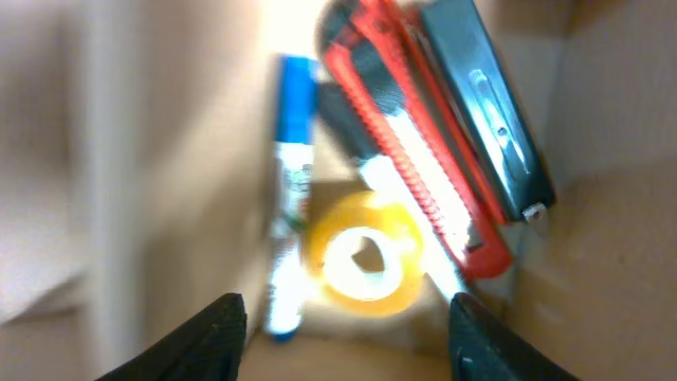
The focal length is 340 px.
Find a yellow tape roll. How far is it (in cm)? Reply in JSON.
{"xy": [367, 216], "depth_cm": 16.0}
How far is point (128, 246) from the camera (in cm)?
19.3
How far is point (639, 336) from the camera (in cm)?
9.9
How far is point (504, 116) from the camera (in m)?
0.132
